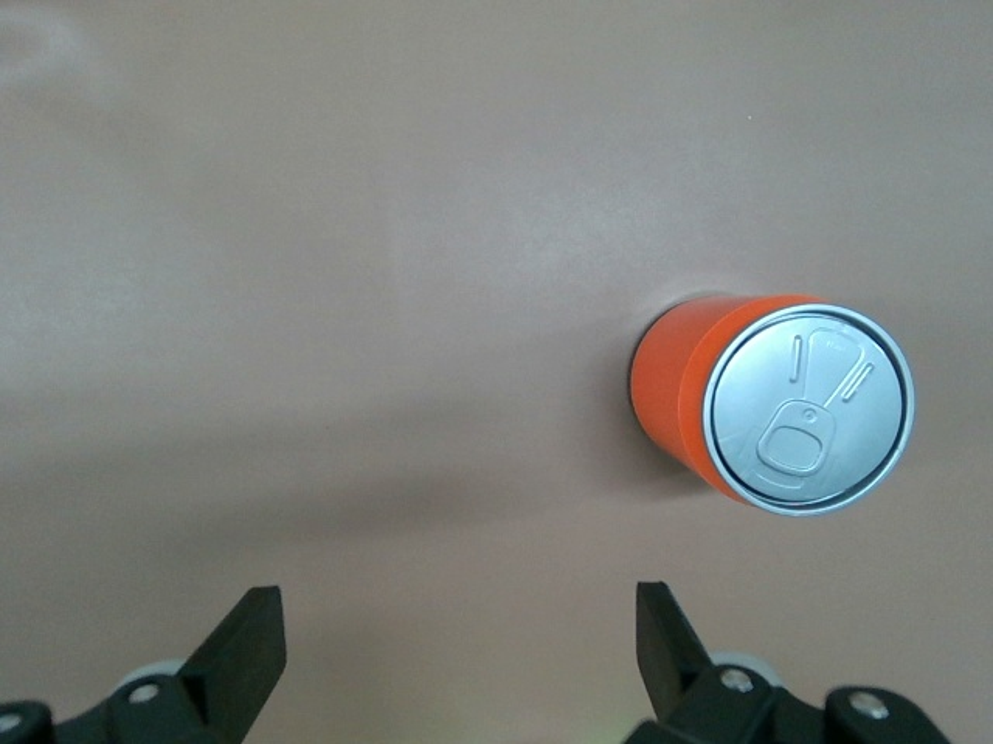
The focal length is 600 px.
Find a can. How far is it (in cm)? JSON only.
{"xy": [781, 394], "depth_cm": 45.2}
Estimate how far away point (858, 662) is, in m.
0.699
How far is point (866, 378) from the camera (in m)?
0.451
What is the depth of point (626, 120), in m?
0.618
